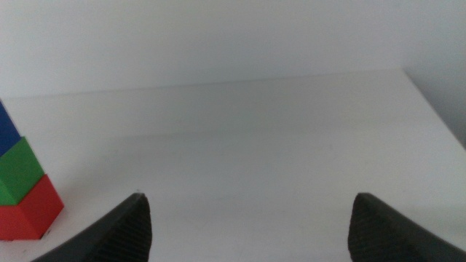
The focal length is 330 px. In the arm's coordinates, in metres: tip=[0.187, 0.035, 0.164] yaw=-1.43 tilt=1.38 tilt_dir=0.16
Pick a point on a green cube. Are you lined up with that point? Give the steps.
Green cube: pixel (22, 172)
Spot straight below the gripper: below the image
Gap right in the image ≈ -0.236 m
Gap up in the image ≈ 0.184 m
Image right, in the arm's axes = (cos(yaw), sin(yaw)) = (cos(-1.43), sin(-1.43)) = (0.140, -0.990)
Image up, in the arm's axes = (-sin(yaw), cos(yaw)) = (0.990, 0.140)
Move = gap right * image right + gap up * image up = -0.236 * (0.140, -0.990) + 0.184 * (0.990, 0.140) = (0.149, 0.259) m
Target = tip + move = (0.187, 0.035) + (0.149, 0.259) = (0.336, 0.294) m
Length of the move = sqrt(0.149^2 + 0.259^2) = 0.299 m
Lined up (within 0.02 m)? 0.299 >= 0.02, so no
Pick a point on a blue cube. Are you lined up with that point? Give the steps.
Blue cube: pixel (10, 137)
Spot straight below the gripper: below the image
Gap right in the image ≈ -0.236 m
Gap up in the image ≈ 0.191 m
Image right, in the arm's axes = (cos(yaw), sin(yaw)) = (cos(-1.43), sin(-1.43)) = (0.140, -0.990)
Image up, in the arm's axes = (-sin(yaw), cos(yaw)) = (0.990, 0.140)
Move = gap right * image right + gap up * image up = -0.236 * (0.140, -0.990) + 0.191 * (0.990, 0.140) = (0.156, 0.260) m
Target = tip + move = (0.187, 0.035) + (0.156, 0.260) = (0.343, 0.295) m
Length of the move = sqrt(0.156^2 + 0.260^2) = 0.303 m
Lined up (within 0.02 m)? 0.303 >= 0.02, so no
